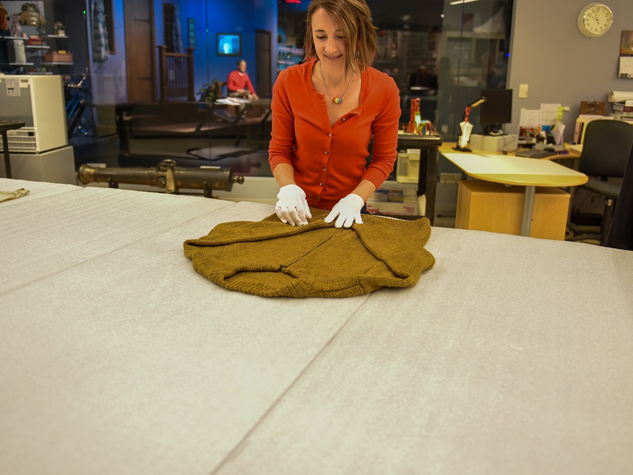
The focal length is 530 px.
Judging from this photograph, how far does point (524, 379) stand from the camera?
2.75 ft

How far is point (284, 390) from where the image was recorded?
80 centimetres

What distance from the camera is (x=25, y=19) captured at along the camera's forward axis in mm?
4736

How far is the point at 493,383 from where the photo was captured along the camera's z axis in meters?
0.83

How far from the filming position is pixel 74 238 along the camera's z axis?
4.88 ft

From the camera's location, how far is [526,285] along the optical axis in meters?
1.20

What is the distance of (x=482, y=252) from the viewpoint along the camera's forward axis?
1.42 m

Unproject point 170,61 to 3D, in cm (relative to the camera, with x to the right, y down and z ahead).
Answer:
(-140, -168, 507)

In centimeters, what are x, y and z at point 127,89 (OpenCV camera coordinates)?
(-185, -145, 519)

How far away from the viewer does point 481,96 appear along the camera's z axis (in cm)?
423

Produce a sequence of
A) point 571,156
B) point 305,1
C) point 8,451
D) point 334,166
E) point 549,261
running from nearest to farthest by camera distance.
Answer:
point 8,451 → point 549,261 → point 334,166 → point 571,156 → point 305,1

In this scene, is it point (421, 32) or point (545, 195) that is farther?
point (421, 32)

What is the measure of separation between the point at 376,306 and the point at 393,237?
398 millimetres

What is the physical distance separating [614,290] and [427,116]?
13.3ft

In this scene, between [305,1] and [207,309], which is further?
[305,1]

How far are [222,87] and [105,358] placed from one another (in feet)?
15.1

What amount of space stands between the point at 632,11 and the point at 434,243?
13.5 feet

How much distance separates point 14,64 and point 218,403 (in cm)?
517

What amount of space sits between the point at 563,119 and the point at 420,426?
15.0ft

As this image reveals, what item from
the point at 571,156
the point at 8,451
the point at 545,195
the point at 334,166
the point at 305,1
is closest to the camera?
the point at 8,451

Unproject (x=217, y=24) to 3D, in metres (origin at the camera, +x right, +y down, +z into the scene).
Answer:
(-0.93, -2.01, 4.99)

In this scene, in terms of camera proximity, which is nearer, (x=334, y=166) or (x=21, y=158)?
(x=334, y=166)

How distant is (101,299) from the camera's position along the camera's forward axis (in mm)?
1105
